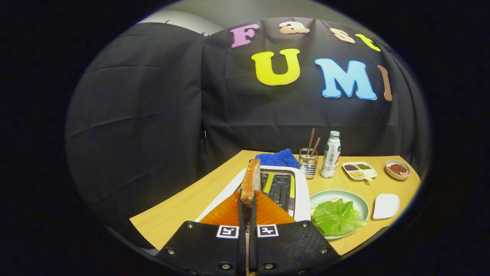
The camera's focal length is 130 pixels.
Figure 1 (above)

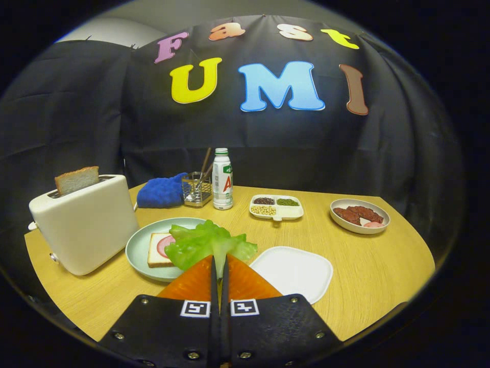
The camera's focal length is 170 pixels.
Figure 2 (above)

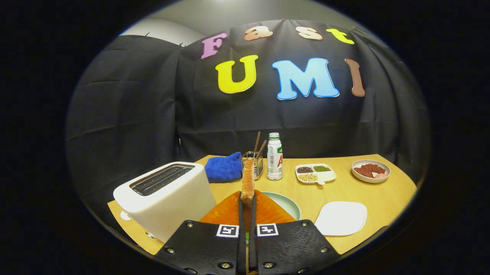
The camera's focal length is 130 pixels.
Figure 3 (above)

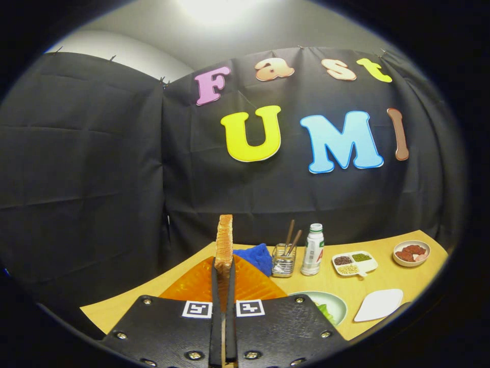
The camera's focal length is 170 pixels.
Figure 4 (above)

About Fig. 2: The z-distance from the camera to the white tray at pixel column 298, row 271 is 24.4 centimeters.
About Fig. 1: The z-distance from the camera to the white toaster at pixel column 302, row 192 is 14.8 centimeters.
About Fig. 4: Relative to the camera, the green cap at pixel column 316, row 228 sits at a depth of 43.8 centimeters.
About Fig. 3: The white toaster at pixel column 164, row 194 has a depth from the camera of 15.0 centimeters.
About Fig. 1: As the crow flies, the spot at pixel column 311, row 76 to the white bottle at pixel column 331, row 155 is 50.0 centimeters.
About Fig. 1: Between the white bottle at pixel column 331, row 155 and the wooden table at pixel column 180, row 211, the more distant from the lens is the white bottle.
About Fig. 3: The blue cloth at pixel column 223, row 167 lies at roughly 48.8 centimeters from the camera.
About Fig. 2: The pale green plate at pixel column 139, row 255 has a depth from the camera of 24.3 centimeters.
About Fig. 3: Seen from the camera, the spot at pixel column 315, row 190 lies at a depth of 35.2 centimeters.
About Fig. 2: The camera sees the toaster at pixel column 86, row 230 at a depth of 17.3 centimeters.
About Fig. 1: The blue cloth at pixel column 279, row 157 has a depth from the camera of 50.8 centimeters.
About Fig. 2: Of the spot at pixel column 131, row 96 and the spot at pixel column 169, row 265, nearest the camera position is the spot at pixel column 169, row 265.
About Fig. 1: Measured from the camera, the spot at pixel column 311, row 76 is 53.8 centimeters away.
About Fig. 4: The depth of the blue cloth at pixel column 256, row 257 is 51.3 centimeters.
